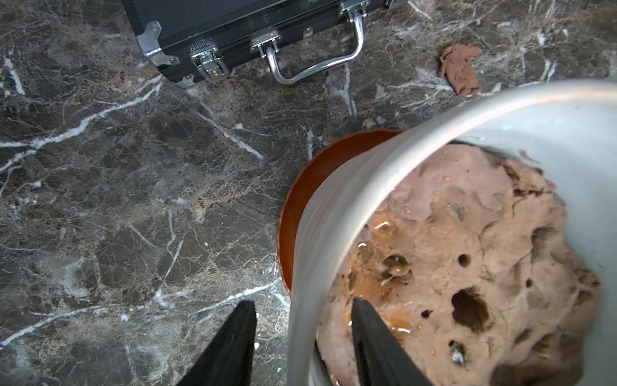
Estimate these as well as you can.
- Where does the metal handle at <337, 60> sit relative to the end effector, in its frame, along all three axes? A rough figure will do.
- 4 cm to the right; 10 cm up; 20 cm forward
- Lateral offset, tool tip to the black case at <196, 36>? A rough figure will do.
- 9 cm to the left
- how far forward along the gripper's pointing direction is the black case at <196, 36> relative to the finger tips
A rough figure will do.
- 15 cm
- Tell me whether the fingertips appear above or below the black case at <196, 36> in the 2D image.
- below
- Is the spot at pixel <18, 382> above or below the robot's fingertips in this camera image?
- below
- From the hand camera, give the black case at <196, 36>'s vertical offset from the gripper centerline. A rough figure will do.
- 11 cm up
